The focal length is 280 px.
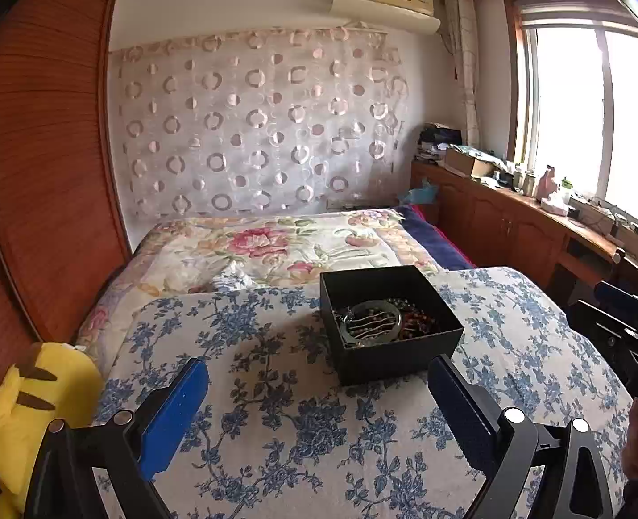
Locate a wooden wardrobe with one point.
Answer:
(46, 165)

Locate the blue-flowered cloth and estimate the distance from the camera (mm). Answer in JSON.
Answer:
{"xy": [301, 429], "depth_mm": 209}

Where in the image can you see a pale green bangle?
(372, 324)

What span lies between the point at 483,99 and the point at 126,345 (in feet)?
8.25

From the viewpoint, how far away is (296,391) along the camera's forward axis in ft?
0.81

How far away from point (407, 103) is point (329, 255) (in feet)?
5.54

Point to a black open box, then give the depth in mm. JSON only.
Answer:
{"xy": [402, 362], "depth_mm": 245}

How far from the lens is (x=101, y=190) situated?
87.8cm

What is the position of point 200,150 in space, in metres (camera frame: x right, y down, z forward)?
(-0.882, -0.835, 1.815)

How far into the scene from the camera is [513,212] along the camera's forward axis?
1.25 metres

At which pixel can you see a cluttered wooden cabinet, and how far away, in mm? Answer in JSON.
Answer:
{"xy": [519, 218], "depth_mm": 1210}

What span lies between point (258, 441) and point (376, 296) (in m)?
0.23

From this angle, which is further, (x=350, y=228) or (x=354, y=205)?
(x=354, y=205)

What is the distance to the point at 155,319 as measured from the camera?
1.087 feet

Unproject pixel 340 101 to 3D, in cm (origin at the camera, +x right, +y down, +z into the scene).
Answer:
(16.1, -122.1, 185.7)

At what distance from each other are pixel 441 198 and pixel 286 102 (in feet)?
4.44

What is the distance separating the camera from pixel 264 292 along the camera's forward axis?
38.9cm

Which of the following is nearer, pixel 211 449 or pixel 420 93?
pixel 211 449

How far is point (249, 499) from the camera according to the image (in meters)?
0.15

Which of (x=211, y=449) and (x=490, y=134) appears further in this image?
(x=490, y=134)

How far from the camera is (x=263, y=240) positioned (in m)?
1.22

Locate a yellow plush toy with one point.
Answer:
[28, 420]

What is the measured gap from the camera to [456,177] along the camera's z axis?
1.69m
